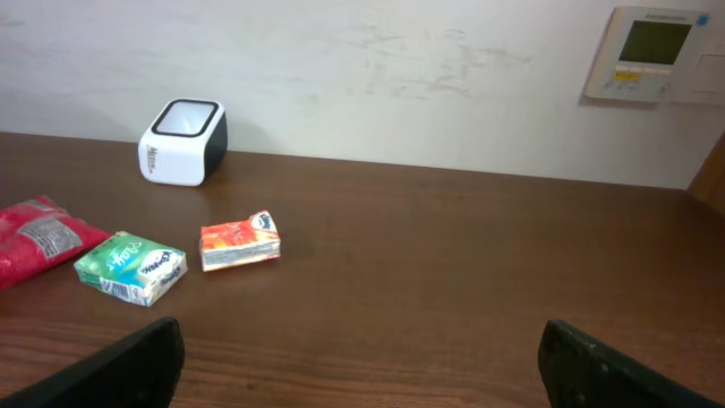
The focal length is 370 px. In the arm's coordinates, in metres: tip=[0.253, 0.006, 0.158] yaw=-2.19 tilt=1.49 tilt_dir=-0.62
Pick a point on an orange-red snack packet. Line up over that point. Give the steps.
Orange-red snack packet: pixel (240, 243)
Where the gripper would land: below the picture
Offset right in the picture ≈ -0.108 m
Offset up in the picture ≈ 0.225 m
Picture right, in the arm's axes = (cos(yaw), sin(yaw)) = (cos(-2.19), sin(-2.19)) = (-0.580, -0.814)
Picture up, in the arm's axes = (-sin(yaw), cos(yaw)) = (0.814, -0.580)
Move = offset right × picture right + offset up × picture up = -0.108 × (-0.580, -0.814) + 0.225 × (0.814, -0.580) = (0.246, -0.043) m
Target = tip + move = (0.253, 0.006) + (0.246, -0.043) = (0.499, -0.037) m
Distance to move = √(0.246² + (-0.043)²) = 0.250 m
Lined up already (within 0.02 m)? 0.250 ≥ 0.02, so no
